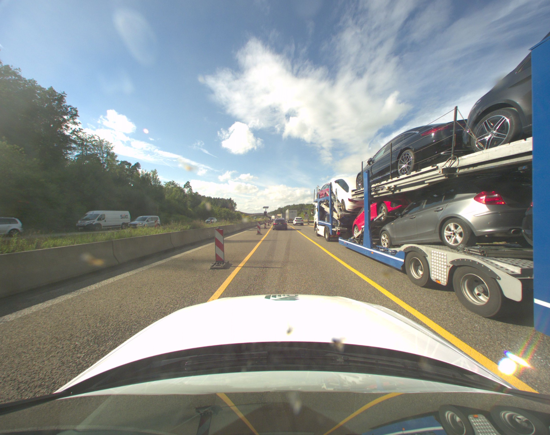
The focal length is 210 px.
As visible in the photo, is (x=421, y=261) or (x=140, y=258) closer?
(x=421, y=261)

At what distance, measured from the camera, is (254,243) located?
1238 centimetres

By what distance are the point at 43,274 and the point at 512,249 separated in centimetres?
928

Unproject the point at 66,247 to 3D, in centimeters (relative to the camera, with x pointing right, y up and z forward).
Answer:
(-558, -80, 541)

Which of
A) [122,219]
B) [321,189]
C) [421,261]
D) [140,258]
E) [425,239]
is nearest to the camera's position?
[421,261]

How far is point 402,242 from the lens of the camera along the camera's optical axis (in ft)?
19.0

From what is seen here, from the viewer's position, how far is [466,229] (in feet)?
12.5

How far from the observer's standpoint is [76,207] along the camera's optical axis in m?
27.0

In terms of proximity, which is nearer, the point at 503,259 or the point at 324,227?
the point at 503,259

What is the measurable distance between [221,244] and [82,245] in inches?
151

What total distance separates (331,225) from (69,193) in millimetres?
34819

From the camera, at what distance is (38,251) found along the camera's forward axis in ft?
15.7

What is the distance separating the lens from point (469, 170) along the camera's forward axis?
11.1 ft

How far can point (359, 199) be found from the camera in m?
10.0

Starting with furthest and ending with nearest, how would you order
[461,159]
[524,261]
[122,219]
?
[122,219], [461,159], [524,261]

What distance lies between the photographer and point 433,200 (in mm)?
4911

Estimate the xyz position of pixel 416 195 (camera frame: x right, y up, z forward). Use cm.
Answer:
(395, 59, 589)

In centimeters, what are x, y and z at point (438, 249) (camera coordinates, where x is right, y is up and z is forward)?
(307, -62, 394)

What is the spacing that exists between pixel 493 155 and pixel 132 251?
10.0 m

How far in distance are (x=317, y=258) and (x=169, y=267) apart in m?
4.94

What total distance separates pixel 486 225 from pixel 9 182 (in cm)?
3389

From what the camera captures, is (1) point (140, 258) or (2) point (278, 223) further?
(2) point (278, 223)

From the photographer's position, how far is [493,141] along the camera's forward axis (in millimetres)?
3245
